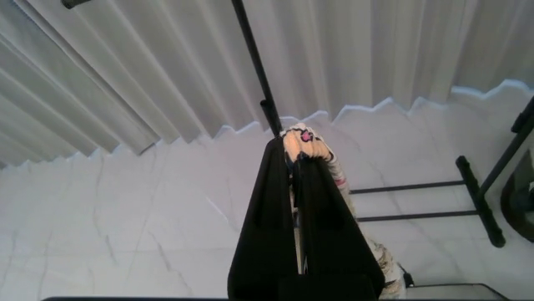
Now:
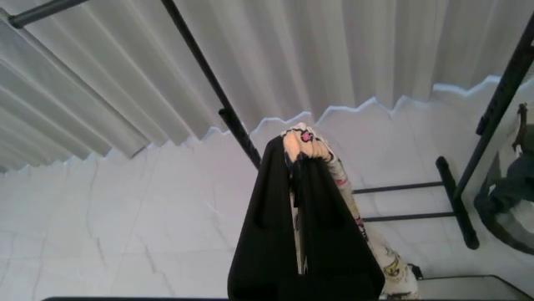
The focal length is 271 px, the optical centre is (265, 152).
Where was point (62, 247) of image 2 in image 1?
[68, 244]
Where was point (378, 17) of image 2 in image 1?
[404, 17]
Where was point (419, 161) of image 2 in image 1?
[438, 161]
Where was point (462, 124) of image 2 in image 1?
[480, 125]
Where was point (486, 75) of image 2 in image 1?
[502, 79]
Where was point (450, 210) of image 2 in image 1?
[474, 208]
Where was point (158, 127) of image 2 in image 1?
[170, 123]
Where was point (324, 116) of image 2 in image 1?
[340, 116]
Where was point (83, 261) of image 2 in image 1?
[91, 259]
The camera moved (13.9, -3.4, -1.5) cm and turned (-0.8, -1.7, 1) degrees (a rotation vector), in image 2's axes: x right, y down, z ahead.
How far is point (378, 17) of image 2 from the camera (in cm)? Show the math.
Same point in image 1: (404, 17)
Lens distortion: small
Corrected for the turn = (404, 17) rotated by (0.8, 1.7, -1) degrees = (413, 8)
Parallax in x = 413 - 378 = 35 px
Pixels from centre = 413 - 265 = 148 px
Depth = (focal length × move right - pixels from centre × move ahead) / parallax = (271 × 13.9 - 148 × (-1.5)) / 35 = (3766.9 - (-222)) / 35 = 3988.9 / 35 = 114.0 cm
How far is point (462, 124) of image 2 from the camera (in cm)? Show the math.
Same point in image 1: (480, 125)
Lens distortion: small
Corrected for the turn = (480, 125) rotated by (0.8, 1.7, -1) degrees = (493, 117)
Parallax in x = 493 - 462 = 31 px
Pixels from centre = 493 - 265 = 228 px
Depth = (focal length × move right - pixels from centre × move ahead) / parallax = (271 × 13.9 - 228 × (-1.5)) / 31 = (3766.9 - (-342)) / 31 = 4108.9 / 31 = 132.5 cm
